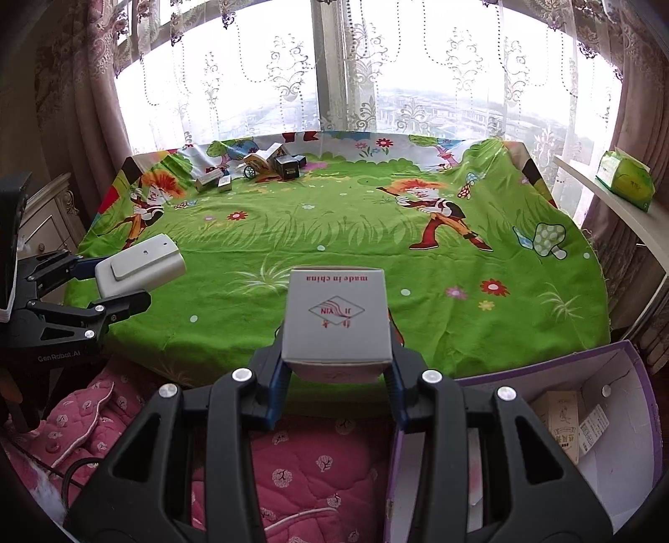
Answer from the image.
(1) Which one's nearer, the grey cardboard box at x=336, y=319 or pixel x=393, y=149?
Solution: The grey cardboard box at x=336, y=319, I think.
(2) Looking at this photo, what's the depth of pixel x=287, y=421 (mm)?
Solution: 213 millimetres.
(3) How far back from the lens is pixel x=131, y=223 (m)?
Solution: Pixel x=131, y=223 sits about 0.403 metres away.
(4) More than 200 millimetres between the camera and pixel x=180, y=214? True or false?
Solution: True.
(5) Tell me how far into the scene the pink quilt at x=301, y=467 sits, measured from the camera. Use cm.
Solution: I'd estimate 16.8 centimetres.
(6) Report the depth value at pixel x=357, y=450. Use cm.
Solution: It's about 18.5 centimetres away.
